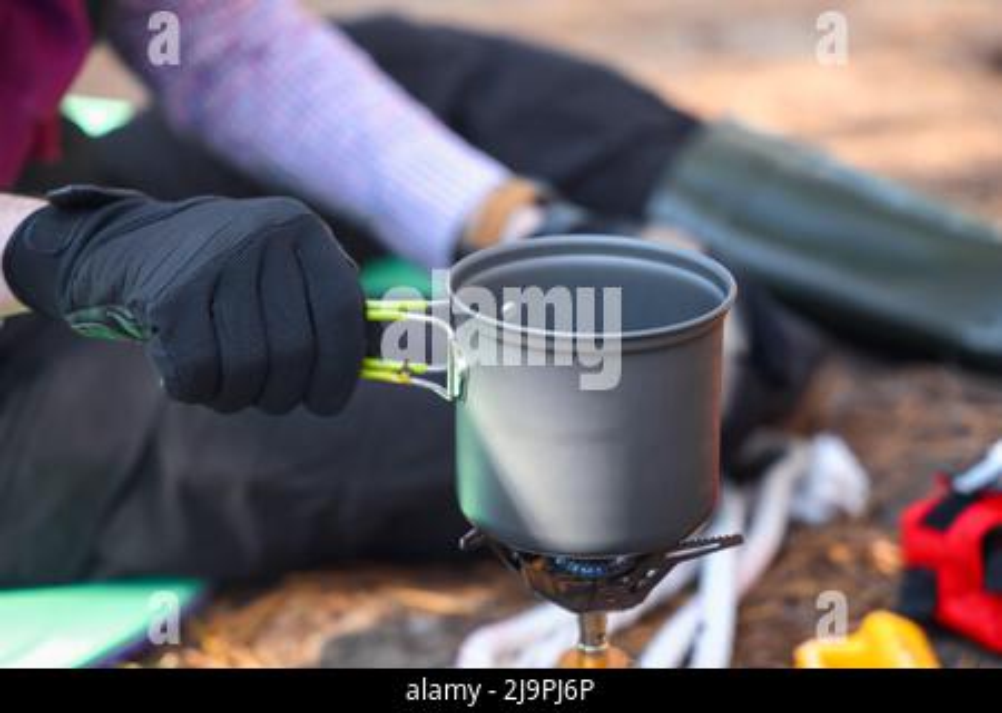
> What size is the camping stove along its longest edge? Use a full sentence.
The length of the camping stove is about 12 centimetres.
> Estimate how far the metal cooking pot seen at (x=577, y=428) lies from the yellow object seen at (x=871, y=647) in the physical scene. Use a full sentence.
Measured point to point, the yellow object seen at (x=871, y=647) and the metal cooking pot seen at (x=577, y=428) are 27 centimetres apart.
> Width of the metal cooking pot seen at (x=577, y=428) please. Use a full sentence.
The metal cooking pot seen at (x=577, y=428) is roughly 13 centimetres across.
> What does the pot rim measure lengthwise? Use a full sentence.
At full length, the pot rim measures close to 12 centimetres.
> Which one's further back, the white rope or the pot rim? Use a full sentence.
Out of the white rope and the pot rim, the one further from the camera is the white rope.
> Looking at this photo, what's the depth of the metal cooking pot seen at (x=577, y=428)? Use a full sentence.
In camera coordinates, the metal cooking pot seen at (x=577, y=428) has a depth of 94 centimetres.
